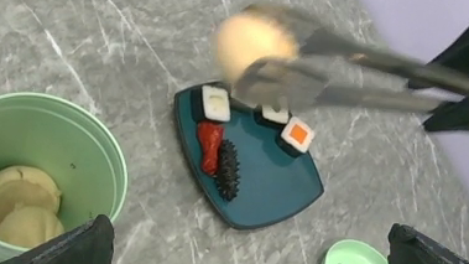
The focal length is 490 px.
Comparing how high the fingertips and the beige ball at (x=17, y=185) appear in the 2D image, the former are lower.
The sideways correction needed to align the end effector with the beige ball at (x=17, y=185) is 18.4 centimetres left.
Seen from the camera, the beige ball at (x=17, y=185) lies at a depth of 36.3 centimetres.
